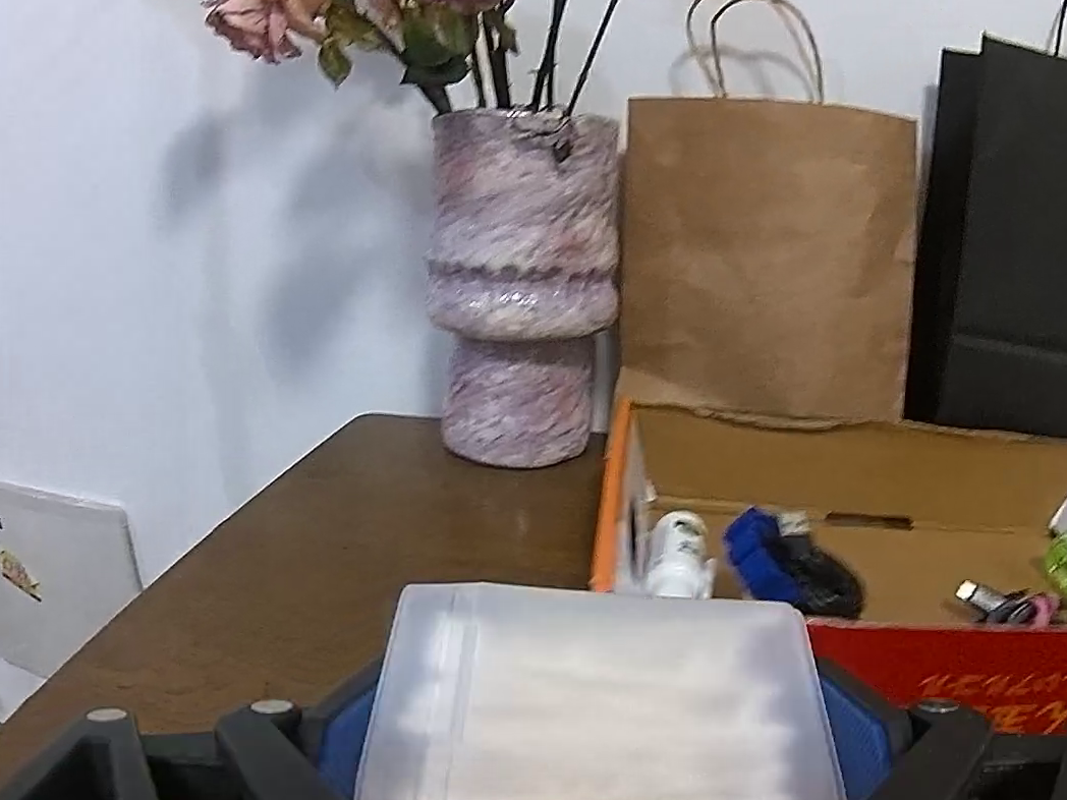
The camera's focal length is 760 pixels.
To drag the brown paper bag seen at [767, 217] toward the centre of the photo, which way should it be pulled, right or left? left
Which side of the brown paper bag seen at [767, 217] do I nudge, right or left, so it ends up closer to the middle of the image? right
